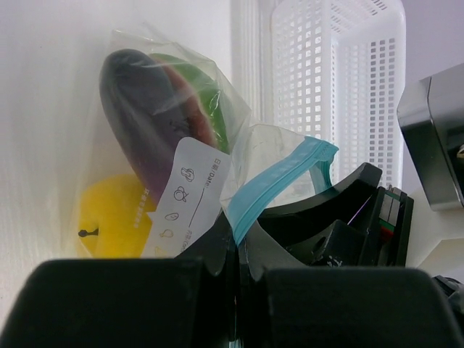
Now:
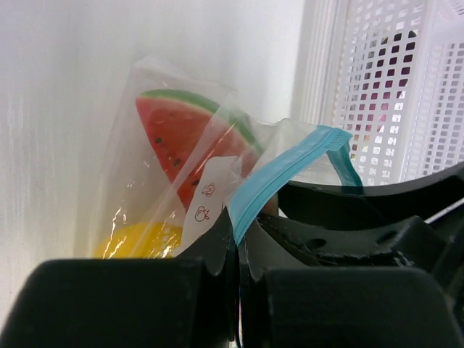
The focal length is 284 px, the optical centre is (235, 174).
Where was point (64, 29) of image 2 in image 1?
[24, 69]
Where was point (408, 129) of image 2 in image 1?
[326, 115]
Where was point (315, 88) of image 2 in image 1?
[252, 93]
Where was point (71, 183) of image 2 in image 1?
[46, 196]
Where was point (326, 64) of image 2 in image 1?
[259, 72]
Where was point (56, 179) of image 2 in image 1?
[32, 194]
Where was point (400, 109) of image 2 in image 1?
[318, 101]
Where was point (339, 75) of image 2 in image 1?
[272, 79]
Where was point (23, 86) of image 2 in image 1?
out of view
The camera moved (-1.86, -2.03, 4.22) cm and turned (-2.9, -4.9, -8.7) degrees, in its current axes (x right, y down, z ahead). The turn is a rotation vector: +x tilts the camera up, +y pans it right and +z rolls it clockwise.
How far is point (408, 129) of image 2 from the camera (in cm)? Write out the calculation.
Match in image 1: (326, 115)
Lens distortion: small
Without the rotation = (326, 115) rotated by (2.9, 4.9, 8.7) degrees = (364, 115)
Parallax in x = 364 - 408 = -44 px
Pixels from centre = 364 - 235 = 129 px
Depth = (focal length × move right - pixels from centre × move ahead) / parallax = (284 × (-1.86) - 129 × 4.22) / (-44) = (-528.24 - 544.38) / (-44) = -1072.62 / (-44) = 24.4 cm
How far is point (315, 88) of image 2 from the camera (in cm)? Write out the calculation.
Match in image 1: (252, 93)
Lens distortion: small
Without the rotation = (252, 93) rotated by (2.9, 4.9, 8.7) degrees = (290, 82)
Parallax in x = 290 - 315 = -25 px
Pixels from centre = 290 - 235 = 55 px
Depth = (focal length × move right - pixels from centre × move ahead) / parallax = (284 × (-1.86) - 55 × 4.22) / (-25) = (-528.24 - 232.1) / (-25) = -760.34 / (-25) = 30.4 cm
